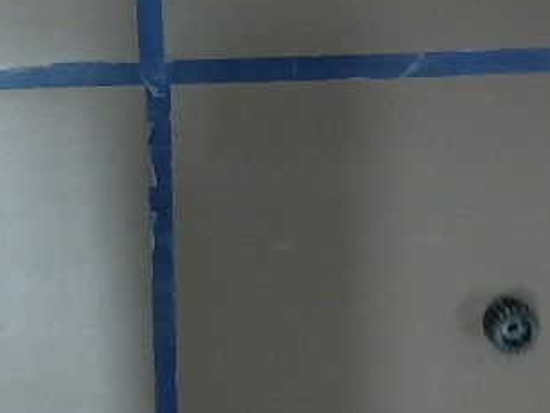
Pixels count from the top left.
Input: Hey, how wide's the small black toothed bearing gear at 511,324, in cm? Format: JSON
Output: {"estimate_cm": 2.6}
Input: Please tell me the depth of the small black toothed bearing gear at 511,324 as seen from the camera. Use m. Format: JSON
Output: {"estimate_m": 0.357}
